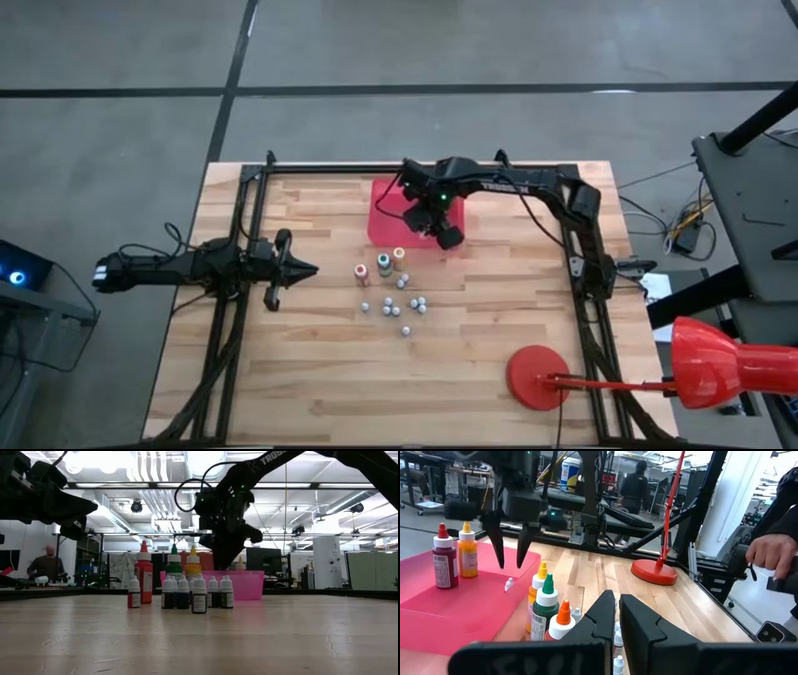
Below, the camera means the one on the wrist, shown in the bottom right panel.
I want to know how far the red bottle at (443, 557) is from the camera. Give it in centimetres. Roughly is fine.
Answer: Estimated at 37 cm.
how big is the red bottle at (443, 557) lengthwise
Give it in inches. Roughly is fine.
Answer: Best guess, 5 in.
